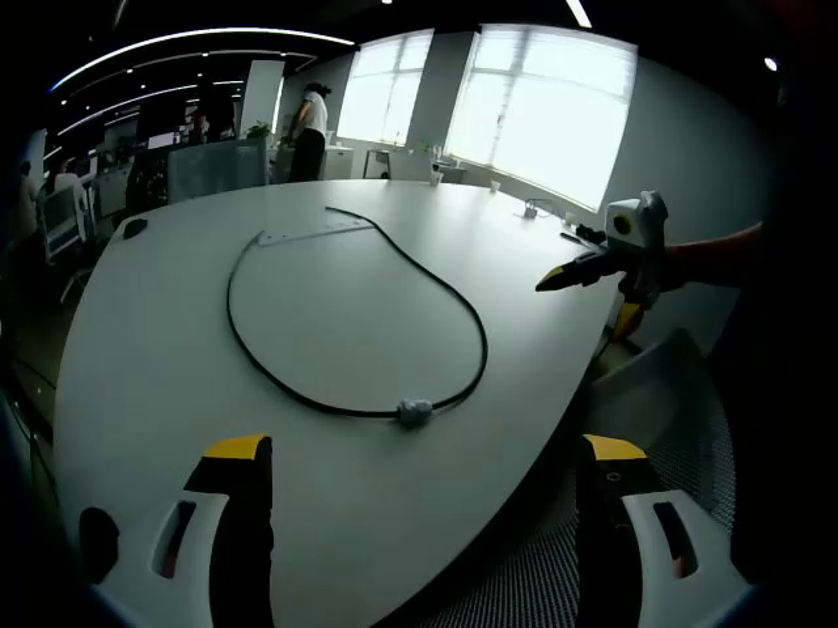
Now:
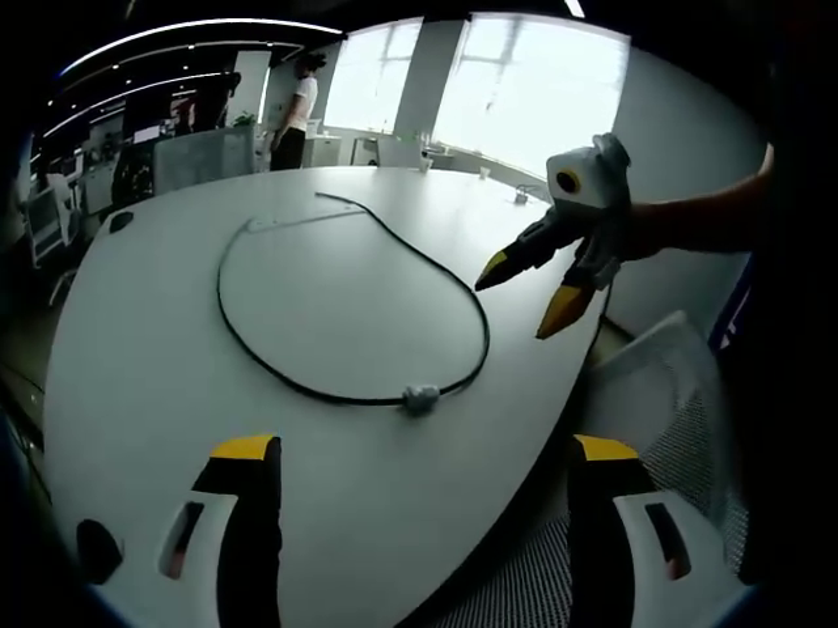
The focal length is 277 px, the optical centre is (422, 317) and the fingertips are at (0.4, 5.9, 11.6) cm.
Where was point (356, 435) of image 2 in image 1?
[352, 445]
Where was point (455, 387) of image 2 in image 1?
[449, 402]
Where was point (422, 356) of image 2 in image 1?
[420, 370]
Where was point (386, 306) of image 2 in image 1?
[389, 321]
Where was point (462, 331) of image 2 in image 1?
[462, 348]
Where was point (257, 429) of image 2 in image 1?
[252, 430]
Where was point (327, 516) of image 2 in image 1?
[319, 519]
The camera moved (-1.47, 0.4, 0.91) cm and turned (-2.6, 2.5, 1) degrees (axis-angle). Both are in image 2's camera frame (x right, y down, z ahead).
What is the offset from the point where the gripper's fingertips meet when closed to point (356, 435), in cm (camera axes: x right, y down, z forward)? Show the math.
Same point in image 1: (352, 445)
Lens distortion: too large to triangulate
Estimated depth ≈ 21.4 cm
Right of the camera ≈ -5.6 cm
Down from the camera ≈ 9.9 cm
From the fingertips = (right, down, depth) − fingertips = (-5.6, 9.9, 21.4) − (0.4, 5.9, 11.6) = (-6.0, 4.0, 9.8) cm
Is that point where the fingertips would close? no
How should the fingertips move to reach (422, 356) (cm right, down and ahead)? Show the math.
Same point in image 1: (420, 370)
Lens distortion: small
With the camera's turn undone = (420, 370) rotated by (2.6, -2.5, -1) degrees = (409, 357)
Parallax in x = 409 − 422 = -13 px
Pixels from centre = 409 − 422 = -13 px
Depth = (focal length × move right − pixels from centre × move ahead) ÷ parallax = (277 × (-1.47) − (-13) × 0.91) ÷ (-13) = (-407.19 − (-11.83)) ÷ (-13) = -395.36 ÷ (-13) = 30.4 cm
Right of the camera = (x − centre x) × depth ÷ focal length = (422 − 422) × 30.4 ÷ 277 = 0.0 cm
Down from the camera = (y − centre y) × depth ÷ focal length = (356 − 317) × 30.4 ÷ 277 = 4.3 cm
From the fingertips = (right, down, depth) − fingertips = (0.0, 4.3, 30.4) − (0.4, 5.9, 11.6) = (-0.4, -1.6, 18.8) cm
Is that point where the fingertips would close? no
